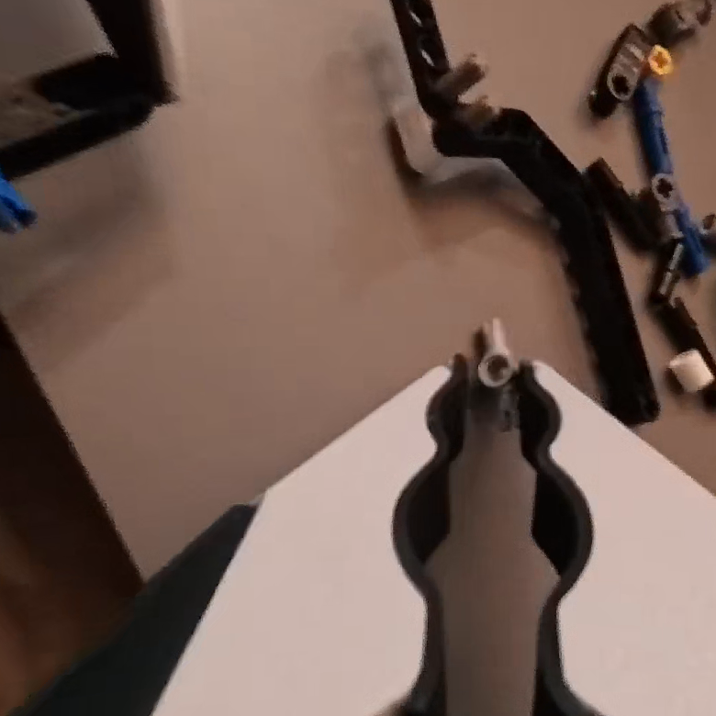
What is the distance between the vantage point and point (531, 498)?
0.154 metres

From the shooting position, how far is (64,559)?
0.527ft

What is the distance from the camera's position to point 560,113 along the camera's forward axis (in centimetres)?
17.6

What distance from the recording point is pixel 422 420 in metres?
0.112

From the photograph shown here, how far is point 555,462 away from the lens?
0.099 meters

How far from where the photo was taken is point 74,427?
136 millimetres

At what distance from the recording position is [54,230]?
0.142 meters

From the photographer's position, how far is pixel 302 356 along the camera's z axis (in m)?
0.149
